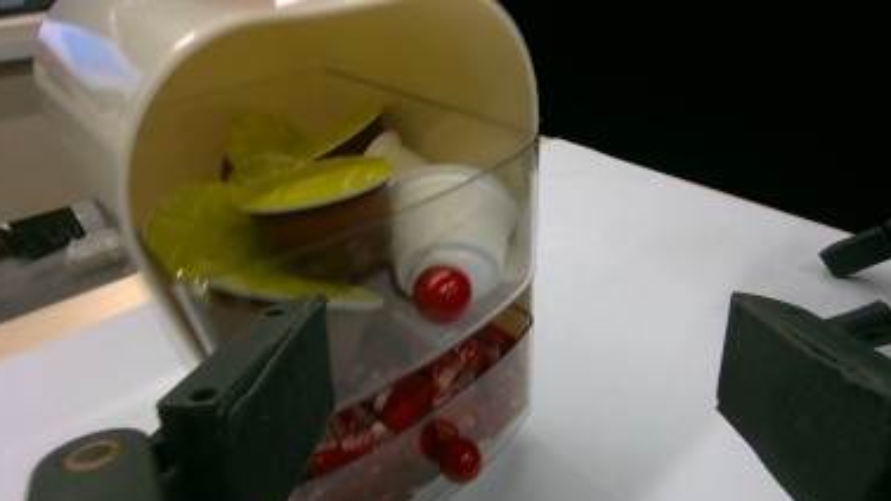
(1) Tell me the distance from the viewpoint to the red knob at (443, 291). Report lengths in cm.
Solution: approximately 14.4 cm
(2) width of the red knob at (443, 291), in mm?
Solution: approximately 15 mm
